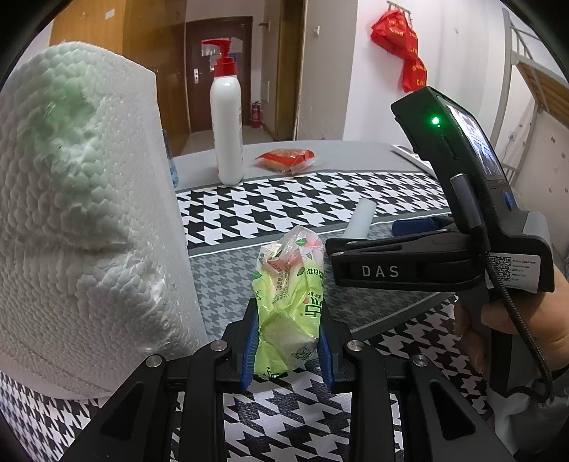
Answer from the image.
Q: Is the surface at x=279, y=338 in excess of 5 centimeters from the lens?
A: Yep.
Q: How far back from the lens is the surface at x=271, y=358? Use cm. Roughly is fine.
A: 10 centimeters.
Q: Which lies at a shorter distance from the camera: the surface at x=274, y=338 or the surface at x=158, y=349?
A: The surface at x=158, y=349.
